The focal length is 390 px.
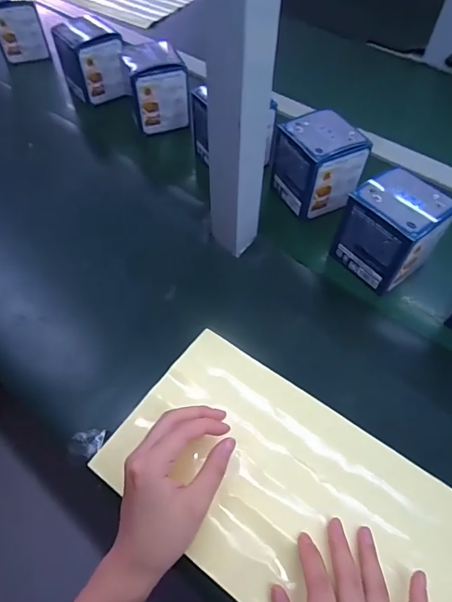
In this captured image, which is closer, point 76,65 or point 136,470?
point 136,470

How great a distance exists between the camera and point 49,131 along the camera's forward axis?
66.8cm

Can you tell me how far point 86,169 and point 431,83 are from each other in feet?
2.148

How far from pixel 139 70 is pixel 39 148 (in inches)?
10.00

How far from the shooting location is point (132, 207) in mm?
710

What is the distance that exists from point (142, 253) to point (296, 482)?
51.4cm

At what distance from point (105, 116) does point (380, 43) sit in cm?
55.9

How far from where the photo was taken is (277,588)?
0.281 metres

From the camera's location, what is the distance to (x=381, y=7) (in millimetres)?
748

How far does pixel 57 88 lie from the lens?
767 millimetres

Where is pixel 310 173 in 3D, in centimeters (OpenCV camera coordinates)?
(9.6, -14.6, 44.7)

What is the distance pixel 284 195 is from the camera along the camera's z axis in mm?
518

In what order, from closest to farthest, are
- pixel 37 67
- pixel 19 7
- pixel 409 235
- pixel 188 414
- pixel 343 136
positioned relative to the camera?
pixel 188 414 → pixel 409 235 → pixel 343 136 → pixel 19 7 → pixel 37 67

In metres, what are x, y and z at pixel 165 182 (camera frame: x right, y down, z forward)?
(-0.104, -0.205, 0.679)

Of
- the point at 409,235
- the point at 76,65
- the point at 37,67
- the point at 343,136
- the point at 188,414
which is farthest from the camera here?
the point at 37,67

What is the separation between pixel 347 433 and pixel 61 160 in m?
0.633

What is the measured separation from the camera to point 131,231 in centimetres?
72.5

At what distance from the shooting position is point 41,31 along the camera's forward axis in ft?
2.304

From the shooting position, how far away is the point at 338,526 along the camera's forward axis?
0.307m

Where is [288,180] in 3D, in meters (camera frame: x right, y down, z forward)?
(0.078, -0.152, 0.495)

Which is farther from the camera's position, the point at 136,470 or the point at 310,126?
the point at 310,126

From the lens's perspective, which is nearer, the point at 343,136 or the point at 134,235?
the point at 343,136

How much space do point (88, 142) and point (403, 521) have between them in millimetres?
691
